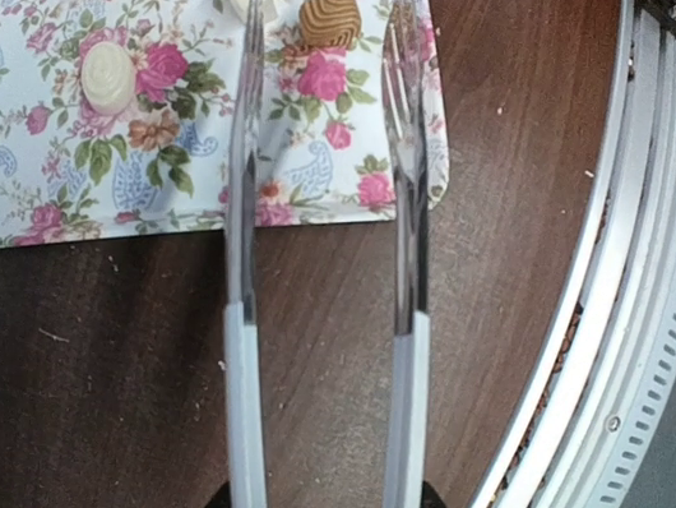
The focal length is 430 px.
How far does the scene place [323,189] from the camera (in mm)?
197

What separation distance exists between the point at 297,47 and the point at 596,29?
0.205 metres

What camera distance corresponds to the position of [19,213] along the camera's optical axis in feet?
0.568

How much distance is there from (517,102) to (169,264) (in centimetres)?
20.2

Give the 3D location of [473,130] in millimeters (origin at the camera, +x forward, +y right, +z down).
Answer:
(213, 71, -65)

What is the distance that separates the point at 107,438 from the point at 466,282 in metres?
0.198

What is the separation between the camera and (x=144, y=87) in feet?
0.603

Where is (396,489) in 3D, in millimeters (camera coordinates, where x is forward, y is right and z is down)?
(77, 12, 47)

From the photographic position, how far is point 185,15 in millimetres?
188

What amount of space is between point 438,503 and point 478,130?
0.187m

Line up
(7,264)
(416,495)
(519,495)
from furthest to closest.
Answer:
1. (519,495)
2. (7,264)
3. (416,495)

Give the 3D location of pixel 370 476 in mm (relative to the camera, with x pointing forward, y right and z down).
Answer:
(200, 18, 114)

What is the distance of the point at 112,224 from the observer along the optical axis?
17.5 centimetres

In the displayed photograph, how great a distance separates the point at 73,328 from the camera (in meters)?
0.179

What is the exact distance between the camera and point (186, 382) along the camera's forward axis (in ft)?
0.615

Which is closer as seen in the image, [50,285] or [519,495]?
[50,285]

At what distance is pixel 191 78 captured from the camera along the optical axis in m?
0.188

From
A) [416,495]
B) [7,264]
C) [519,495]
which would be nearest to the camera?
[416,495]

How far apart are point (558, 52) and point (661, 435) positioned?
26.9cm

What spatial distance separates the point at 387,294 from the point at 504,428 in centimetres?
10.3

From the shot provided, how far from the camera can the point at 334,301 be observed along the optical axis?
0.199 metres

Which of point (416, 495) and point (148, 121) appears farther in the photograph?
point (148, 121)

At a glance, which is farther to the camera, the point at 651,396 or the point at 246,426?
the point at 651,396
